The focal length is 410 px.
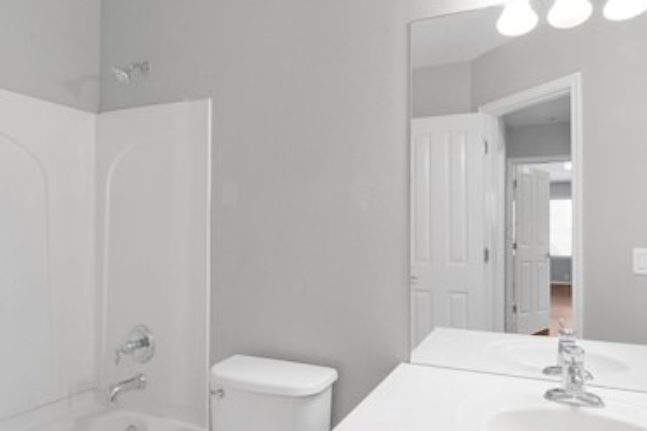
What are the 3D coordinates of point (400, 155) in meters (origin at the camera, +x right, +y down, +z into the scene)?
(0.28, -0.21, 1.41)

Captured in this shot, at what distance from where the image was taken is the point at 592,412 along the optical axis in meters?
0.96

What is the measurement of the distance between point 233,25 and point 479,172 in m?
1.21

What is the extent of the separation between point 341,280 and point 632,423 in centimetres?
97

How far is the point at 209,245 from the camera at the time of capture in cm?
185

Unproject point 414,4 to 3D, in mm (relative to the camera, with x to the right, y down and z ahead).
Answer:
(328, -728, 1401)

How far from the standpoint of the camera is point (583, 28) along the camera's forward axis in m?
1.11

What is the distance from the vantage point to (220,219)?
1.83 meters

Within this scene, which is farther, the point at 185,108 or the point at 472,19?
the point at 185,108

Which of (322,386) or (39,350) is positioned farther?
(39,350)

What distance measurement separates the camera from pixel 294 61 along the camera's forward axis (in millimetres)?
1657

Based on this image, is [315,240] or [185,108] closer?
[315,240]

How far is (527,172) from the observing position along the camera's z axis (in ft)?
3.95

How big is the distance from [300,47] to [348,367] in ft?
4.03

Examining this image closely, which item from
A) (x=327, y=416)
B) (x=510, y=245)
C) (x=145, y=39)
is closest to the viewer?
(x=510, y=245)

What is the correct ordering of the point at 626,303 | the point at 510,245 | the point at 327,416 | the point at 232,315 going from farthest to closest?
the point at 232,315 → the point at 327,416 → the point at 510,245 → the point at 626,303

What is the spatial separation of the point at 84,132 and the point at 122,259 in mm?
641

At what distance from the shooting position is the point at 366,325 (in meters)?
1.48

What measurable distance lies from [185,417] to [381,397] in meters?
1.13

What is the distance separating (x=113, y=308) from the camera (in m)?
2.15

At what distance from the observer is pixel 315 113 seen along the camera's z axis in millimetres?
1603

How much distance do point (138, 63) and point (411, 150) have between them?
1.41m

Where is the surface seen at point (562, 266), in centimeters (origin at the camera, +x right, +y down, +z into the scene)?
(73, 16, 114)
